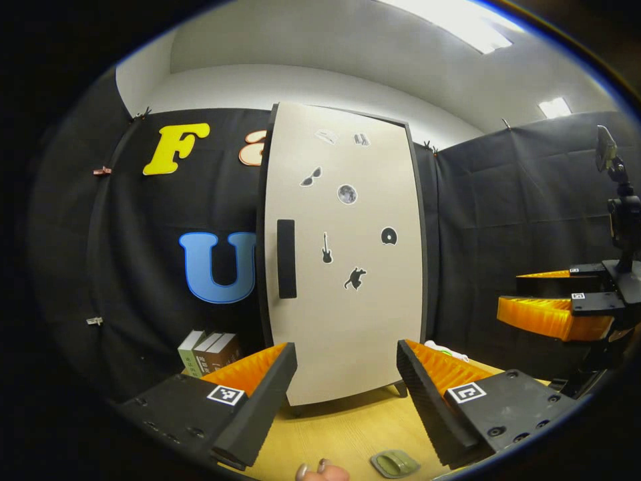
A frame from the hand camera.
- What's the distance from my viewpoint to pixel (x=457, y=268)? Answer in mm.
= 1008
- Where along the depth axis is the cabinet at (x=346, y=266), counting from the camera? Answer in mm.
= 450
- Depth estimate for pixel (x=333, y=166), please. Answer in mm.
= 466
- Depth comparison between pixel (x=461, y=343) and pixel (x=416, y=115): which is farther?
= pixel (x=416, y=115)
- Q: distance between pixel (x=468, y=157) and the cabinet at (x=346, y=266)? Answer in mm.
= 1177
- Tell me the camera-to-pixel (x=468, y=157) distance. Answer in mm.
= 978
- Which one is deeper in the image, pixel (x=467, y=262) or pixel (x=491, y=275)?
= pixel (x=467, y=262)
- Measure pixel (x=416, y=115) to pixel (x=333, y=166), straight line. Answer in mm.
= 1433
